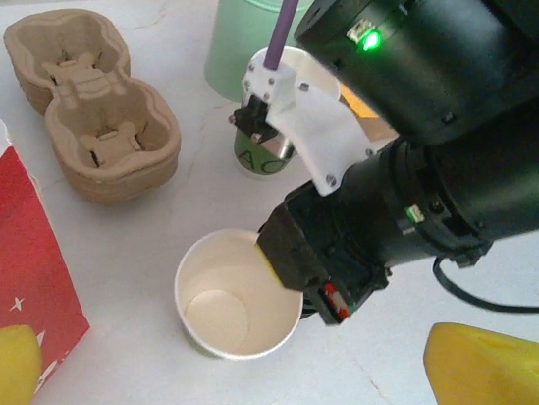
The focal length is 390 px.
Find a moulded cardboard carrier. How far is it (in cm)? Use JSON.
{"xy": [92, 108], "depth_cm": 35.8}
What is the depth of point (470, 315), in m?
0.415
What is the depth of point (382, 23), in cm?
11.6
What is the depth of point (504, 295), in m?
0.436
